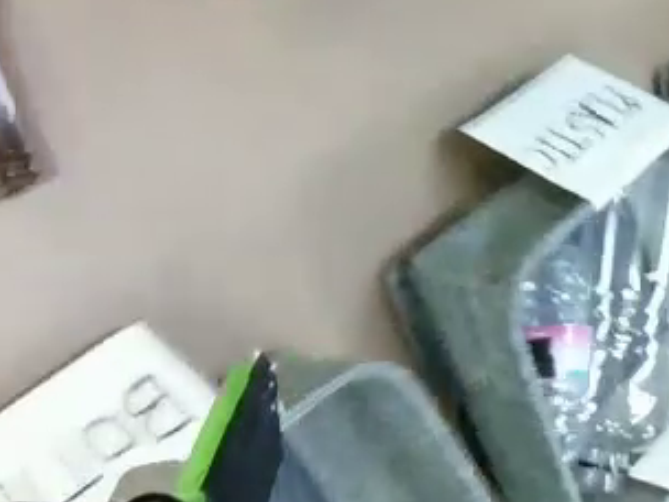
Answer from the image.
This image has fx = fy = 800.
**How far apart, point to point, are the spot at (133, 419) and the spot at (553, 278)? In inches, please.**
11in

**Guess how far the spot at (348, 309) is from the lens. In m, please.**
0.45m

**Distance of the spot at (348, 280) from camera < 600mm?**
Yes

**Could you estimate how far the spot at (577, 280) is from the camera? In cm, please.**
48cm

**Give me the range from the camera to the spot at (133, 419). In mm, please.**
326mm

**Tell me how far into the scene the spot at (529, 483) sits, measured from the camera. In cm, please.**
44cm

